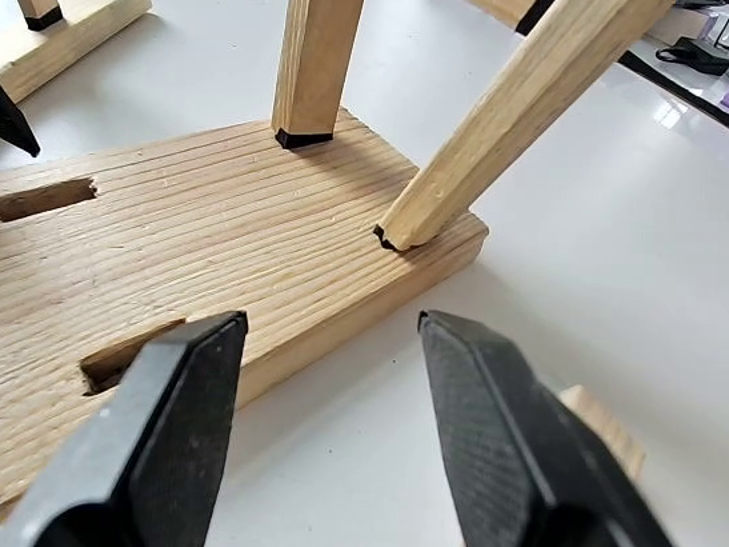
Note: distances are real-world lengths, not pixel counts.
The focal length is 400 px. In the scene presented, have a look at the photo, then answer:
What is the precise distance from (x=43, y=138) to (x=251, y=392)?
18.7 centimetres

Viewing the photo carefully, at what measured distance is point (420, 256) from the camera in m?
0.19

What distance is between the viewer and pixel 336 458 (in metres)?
0.14

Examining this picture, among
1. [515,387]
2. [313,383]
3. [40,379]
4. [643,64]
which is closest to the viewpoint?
[515,387]

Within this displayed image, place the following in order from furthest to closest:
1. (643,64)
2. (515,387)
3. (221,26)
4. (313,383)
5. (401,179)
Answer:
(643,64) → (221,26) → (401,179) → (313,383) → (515,387)

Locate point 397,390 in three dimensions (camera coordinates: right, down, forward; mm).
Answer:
(14, 50, 170)

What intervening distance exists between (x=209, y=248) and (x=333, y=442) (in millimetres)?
90

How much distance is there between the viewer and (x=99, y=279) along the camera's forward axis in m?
0.14

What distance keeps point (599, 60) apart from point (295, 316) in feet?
0.42

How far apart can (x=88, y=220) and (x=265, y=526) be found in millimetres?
131

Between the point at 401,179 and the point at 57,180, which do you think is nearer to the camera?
the point at 57,180

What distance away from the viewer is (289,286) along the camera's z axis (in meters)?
0.16

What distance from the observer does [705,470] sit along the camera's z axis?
0.18 metres

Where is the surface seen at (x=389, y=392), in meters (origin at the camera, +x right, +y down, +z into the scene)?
(0.011, 0.050, 0.168)

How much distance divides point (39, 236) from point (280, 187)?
0.320 feet

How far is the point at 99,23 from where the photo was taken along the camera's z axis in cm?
28.1

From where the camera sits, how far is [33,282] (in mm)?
133

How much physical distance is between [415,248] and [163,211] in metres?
0.11

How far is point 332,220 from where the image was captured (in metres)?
0.19

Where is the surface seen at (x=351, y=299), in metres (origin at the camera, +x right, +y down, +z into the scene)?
(-0.005, 0.011, 0.162)

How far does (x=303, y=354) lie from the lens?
0.512 feet

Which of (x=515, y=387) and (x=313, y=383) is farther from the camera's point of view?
(x=313, y=383)

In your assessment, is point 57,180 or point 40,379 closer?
point 40,379
